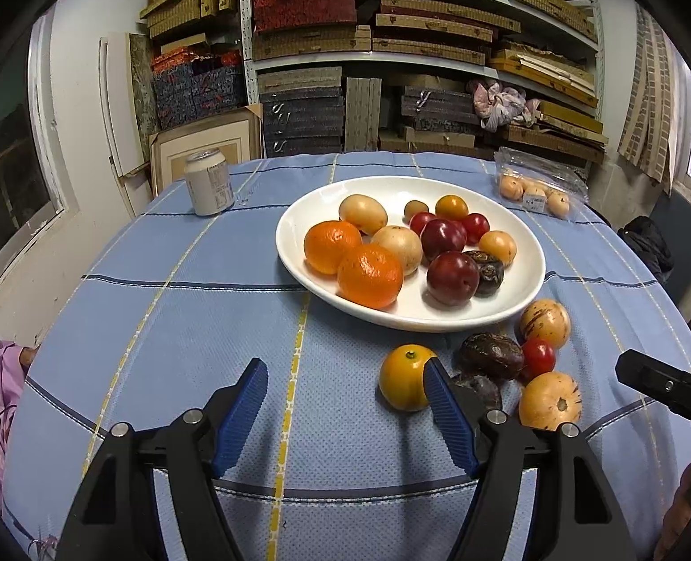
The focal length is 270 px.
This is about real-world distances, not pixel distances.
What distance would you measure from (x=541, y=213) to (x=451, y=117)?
982 millimetres

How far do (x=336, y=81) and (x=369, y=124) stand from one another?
27.0 centimetres

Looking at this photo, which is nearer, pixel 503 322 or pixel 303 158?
pixel 503 322

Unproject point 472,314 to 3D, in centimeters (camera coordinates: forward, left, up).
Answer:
(19.3, -9.8, -2.5)

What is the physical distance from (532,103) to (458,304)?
4.679 feet

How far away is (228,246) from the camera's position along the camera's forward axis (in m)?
0.291

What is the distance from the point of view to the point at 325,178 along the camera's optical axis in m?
0.433

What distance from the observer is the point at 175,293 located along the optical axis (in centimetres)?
23.3

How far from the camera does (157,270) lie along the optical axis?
0.857ft

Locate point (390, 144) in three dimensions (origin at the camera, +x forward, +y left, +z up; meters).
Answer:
(1.187, -0.214, 0.655)

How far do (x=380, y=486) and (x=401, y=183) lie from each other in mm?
333

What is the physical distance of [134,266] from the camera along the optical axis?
0.873 ft

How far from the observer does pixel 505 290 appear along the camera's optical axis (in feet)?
0.678

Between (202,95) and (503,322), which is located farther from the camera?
(202,95)

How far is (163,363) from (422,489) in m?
0.201

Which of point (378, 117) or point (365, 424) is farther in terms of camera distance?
point (378, 117)

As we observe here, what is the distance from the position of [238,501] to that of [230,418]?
86mm

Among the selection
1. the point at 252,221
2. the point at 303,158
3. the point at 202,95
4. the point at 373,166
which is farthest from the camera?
the point at 202,95

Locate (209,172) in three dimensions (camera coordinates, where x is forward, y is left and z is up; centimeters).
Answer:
(31.5, 18.2, 14.7)

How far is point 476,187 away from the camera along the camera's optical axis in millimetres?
412

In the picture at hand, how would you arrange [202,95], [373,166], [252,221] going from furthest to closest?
[202,95], [373,166], [252,221]

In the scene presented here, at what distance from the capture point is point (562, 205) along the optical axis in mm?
339

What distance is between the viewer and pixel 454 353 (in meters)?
0.178
